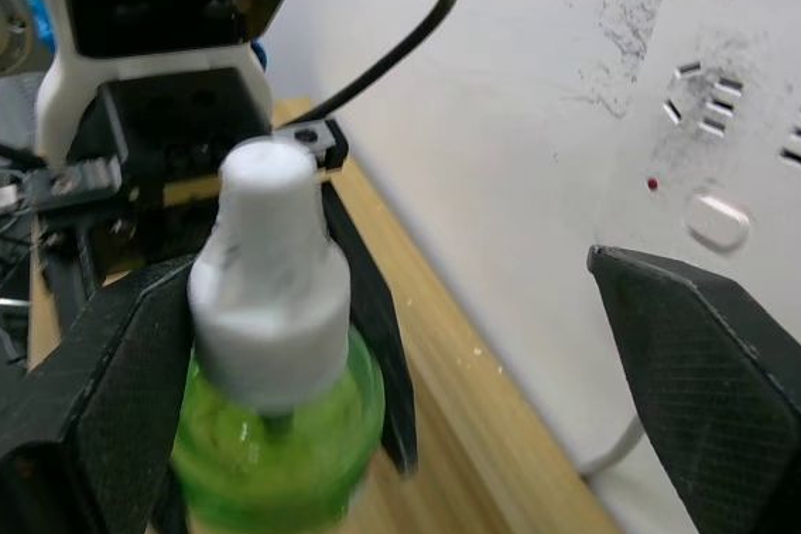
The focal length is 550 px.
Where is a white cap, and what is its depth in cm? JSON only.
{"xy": [267, 283], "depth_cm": 8.3}
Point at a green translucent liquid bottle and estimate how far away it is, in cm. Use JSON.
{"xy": [259, 476], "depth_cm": 10.1}
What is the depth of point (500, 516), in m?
0.29
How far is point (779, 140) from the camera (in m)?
0.16
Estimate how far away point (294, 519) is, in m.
0.10
